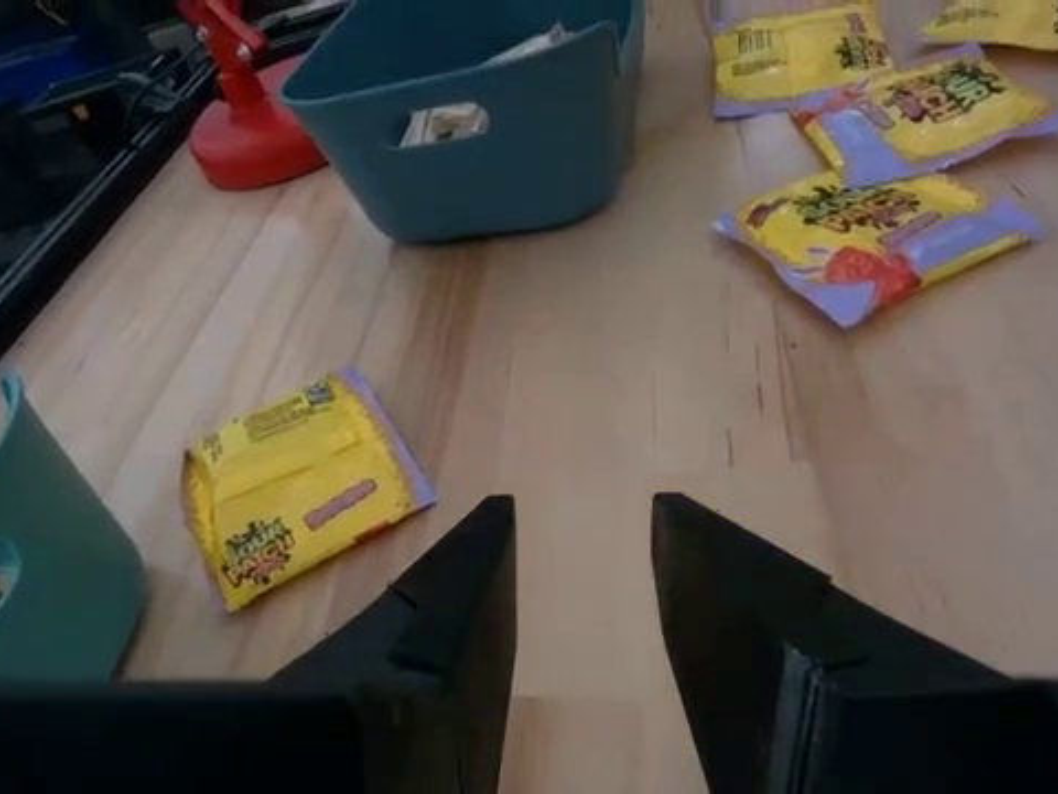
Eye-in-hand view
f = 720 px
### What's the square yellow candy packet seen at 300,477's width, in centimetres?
7.4 centimetres

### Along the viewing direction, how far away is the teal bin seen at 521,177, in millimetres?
288 millimetres

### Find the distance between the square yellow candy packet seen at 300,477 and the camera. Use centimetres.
23.7 centimetres

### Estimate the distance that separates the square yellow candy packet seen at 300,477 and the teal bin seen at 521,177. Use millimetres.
146 millimetres

